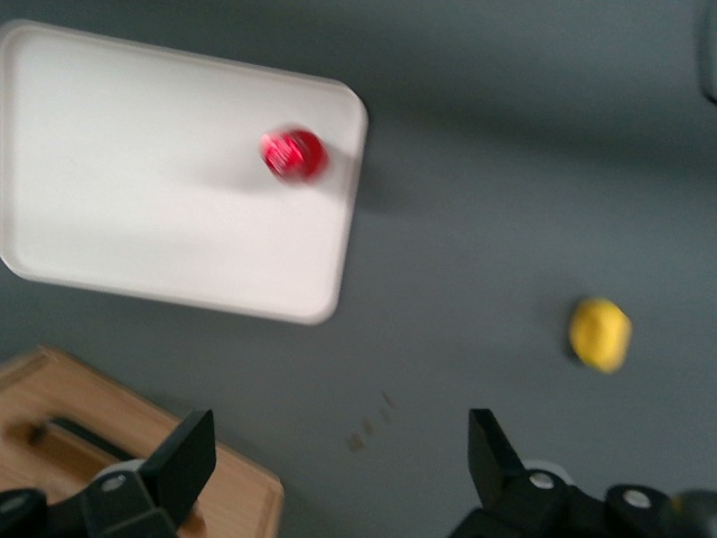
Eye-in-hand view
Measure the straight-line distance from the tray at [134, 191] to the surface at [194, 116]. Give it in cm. 10.8
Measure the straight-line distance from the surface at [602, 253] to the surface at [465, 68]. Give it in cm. 27.2
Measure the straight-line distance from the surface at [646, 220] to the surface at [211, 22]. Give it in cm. 54.2
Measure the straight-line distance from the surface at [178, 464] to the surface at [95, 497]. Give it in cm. 2.3
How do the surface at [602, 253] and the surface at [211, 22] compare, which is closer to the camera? surface at [211, 22]
